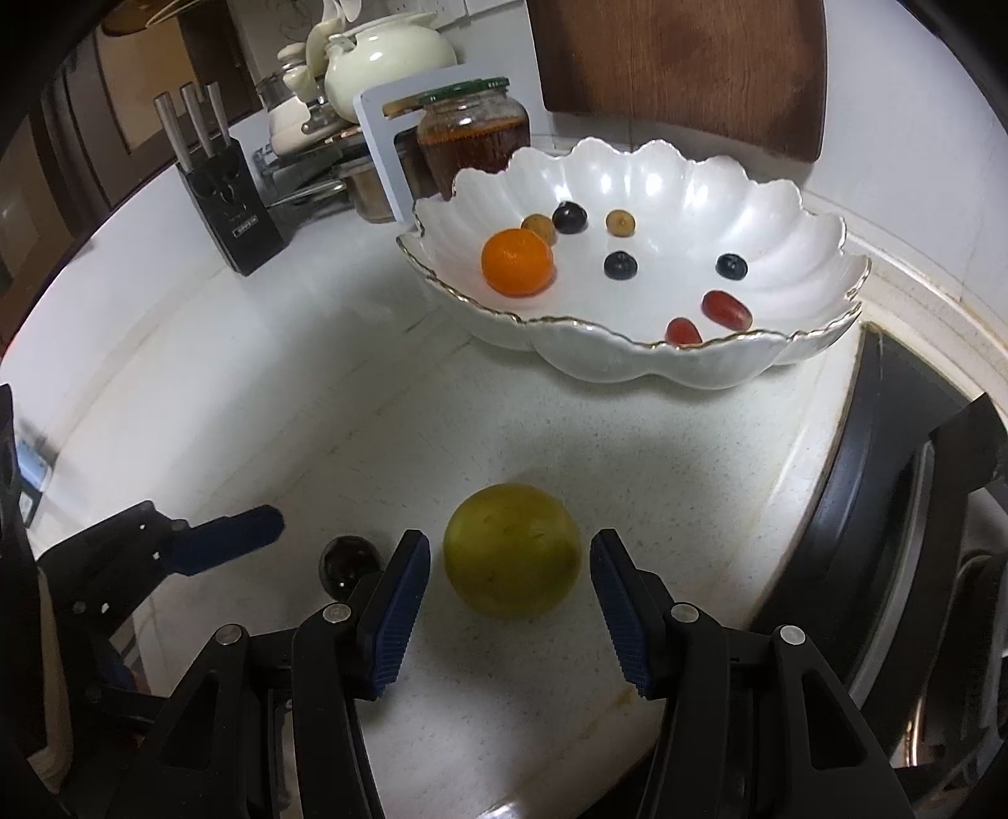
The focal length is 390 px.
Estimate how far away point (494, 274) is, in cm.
22.0
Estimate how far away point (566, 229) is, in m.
0.27
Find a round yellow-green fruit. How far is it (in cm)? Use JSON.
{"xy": [512, 541], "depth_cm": 11.1}
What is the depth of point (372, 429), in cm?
20.6
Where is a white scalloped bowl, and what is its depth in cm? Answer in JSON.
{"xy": [600, 328], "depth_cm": 11.6}
